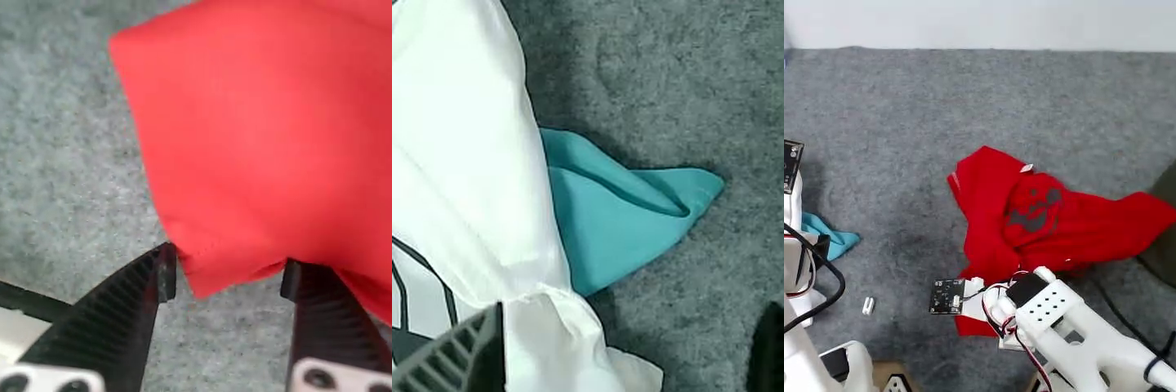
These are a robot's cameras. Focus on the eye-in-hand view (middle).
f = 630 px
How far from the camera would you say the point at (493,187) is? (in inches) 10.5 inches.
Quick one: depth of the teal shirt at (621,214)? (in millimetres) 279 millimetres.
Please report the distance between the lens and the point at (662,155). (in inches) 11.8 inches.
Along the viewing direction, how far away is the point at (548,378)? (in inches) 9.9 inches.
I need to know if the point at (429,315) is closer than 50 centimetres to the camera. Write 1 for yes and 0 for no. 1
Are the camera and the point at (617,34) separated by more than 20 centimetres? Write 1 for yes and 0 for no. 1
